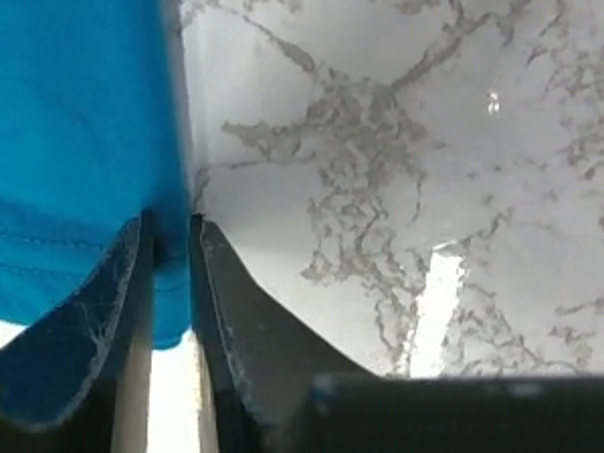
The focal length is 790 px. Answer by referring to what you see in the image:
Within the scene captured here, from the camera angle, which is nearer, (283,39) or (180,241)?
(283,39)

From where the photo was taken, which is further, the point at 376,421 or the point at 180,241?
the point at 180,241

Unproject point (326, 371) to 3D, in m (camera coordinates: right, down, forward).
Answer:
(0.002, 0.014, 0.084)

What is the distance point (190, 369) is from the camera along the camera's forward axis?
0.593ft

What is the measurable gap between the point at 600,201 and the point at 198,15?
0.07 meters

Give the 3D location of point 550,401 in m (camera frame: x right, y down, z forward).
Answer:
(0.010, 0.007, 0.037)

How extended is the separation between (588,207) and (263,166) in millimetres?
54

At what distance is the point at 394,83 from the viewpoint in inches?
5.12

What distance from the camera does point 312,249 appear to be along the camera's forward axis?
154mm

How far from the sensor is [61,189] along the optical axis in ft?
0.49

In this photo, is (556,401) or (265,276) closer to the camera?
(556,401)

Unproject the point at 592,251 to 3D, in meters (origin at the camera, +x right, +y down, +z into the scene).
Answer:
(0.049, 0.004, 0.144)

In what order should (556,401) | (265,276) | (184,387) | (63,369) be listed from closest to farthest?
(556,401), (63,369), (265,276), (184,387)

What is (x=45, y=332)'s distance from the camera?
91 mm

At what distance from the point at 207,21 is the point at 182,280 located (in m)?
0.06

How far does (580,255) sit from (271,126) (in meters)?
0.06

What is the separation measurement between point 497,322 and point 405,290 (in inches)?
0.70

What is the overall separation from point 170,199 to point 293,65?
0.04 meters

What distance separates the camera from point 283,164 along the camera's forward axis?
14.3cm

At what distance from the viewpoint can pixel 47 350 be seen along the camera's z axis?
0.281ft

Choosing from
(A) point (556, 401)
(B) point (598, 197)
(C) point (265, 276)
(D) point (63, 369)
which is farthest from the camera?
(B) point (598, 197)

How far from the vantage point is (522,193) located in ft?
0.46

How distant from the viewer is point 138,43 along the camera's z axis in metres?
0.13
